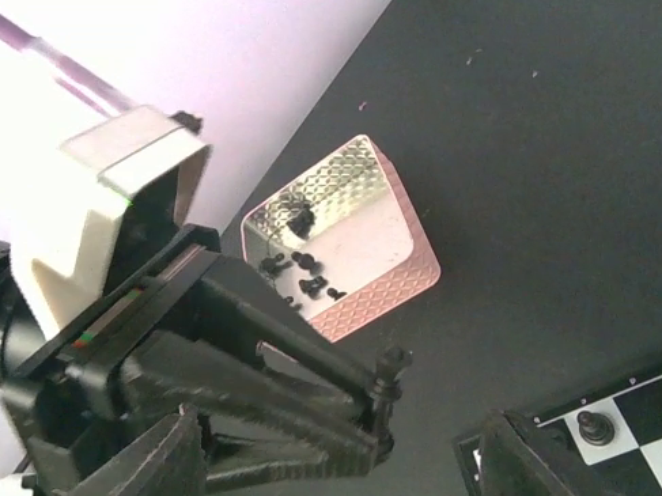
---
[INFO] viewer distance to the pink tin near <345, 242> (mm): 551
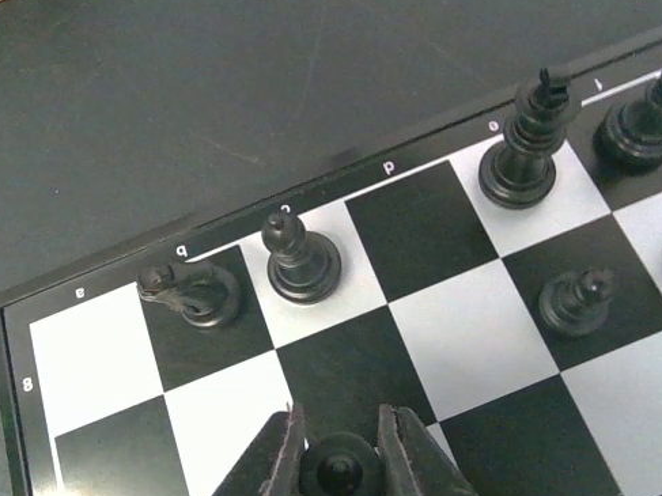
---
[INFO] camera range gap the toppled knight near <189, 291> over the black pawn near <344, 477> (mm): 41
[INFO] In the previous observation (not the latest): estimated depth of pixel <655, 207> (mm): 383
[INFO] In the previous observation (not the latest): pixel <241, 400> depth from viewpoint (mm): 158
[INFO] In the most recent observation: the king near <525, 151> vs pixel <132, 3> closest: king near <525, 151>
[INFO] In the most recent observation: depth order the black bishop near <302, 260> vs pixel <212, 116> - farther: pixel <212, 116>
